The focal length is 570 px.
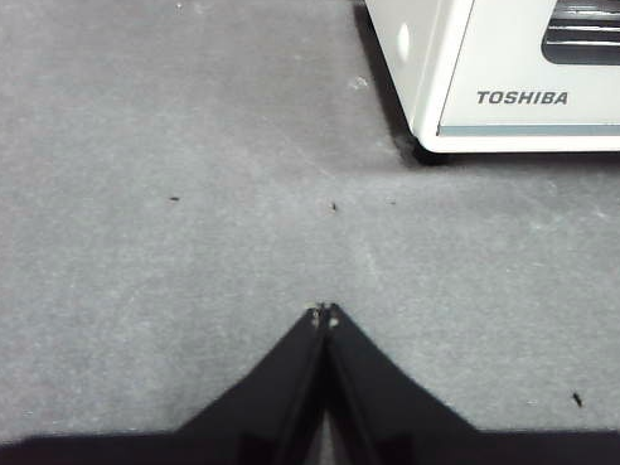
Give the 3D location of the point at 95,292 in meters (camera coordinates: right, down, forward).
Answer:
(-0.082, 0.023, 0.223)

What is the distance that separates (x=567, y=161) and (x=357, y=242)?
0.434ft

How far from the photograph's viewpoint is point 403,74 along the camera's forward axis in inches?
10.62

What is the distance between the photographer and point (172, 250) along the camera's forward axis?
0.240 m

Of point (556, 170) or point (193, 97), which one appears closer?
point (556, 170)

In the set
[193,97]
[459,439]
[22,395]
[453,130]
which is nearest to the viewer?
[459,439]

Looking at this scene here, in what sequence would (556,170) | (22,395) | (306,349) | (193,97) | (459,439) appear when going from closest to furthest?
(459,439) < (306,349) < (22,395) < (556,170) < (193,97)

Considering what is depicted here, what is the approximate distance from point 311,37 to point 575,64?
0.612 feet

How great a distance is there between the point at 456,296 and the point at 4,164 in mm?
212

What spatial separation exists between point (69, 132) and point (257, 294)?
0.137 meters

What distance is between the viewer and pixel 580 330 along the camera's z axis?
0.225 meters

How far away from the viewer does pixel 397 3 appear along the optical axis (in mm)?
279

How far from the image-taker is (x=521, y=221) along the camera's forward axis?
26.6cm

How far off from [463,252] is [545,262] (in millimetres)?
36

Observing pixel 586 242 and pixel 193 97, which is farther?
pixel 193 97

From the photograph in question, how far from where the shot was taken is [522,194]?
0.278 m

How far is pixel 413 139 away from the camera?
303 mm

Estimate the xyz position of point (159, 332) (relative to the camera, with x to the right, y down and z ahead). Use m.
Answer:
(-0.055, 0.036, 0.213)

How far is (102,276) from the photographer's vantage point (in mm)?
229

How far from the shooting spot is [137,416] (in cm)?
19.2

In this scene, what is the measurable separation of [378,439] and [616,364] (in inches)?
7.02

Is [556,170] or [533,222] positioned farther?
[556,170]

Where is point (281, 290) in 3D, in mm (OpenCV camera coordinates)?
(-11, 23, 230)
